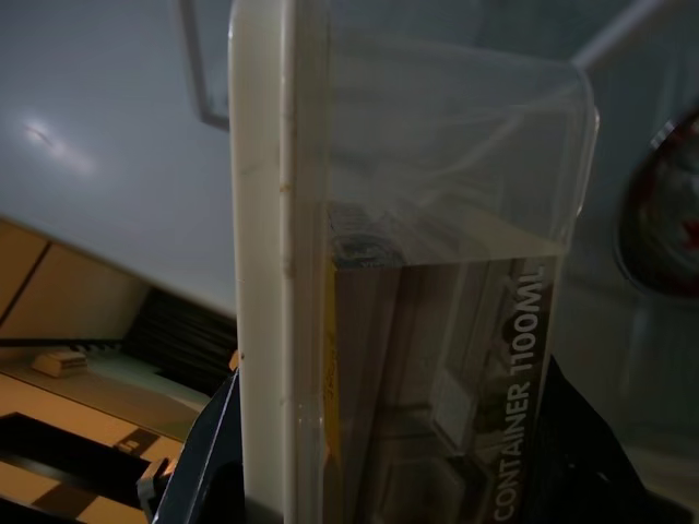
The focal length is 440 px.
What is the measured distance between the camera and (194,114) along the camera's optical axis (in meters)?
0.34

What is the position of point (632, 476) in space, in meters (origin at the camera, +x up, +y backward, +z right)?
(-0.032, -0.063, 0.041)

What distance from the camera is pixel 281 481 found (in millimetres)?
59

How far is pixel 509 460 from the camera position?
7.0cm

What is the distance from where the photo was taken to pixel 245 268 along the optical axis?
5.8 centimetres

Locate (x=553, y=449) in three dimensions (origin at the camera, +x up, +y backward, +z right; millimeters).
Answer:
(-29, -66, 31)

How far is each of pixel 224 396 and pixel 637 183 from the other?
38.5cm

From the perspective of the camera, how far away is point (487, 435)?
0.228ft

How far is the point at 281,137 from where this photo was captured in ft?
0.19

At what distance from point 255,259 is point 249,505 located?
0.112 feet

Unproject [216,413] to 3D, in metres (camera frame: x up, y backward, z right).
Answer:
(-0.026, -0.072, -0.022)

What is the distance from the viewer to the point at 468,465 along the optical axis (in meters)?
0.07

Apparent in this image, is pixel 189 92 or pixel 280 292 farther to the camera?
pixel 189 92

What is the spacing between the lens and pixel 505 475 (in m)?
0.07

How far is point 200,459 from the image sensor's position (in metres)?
0.07

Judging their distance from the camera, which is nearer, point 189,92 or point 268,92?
point 268,92

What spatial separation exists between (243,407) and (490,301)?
0.04m

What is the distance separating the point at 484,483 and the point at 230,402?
43 millimetres

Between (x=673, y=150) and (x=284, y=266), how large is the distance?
384 millimetres

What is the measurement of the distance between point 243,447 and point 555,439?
4.7cm

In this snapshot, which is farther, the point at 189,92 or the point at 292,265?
the point at 189,92
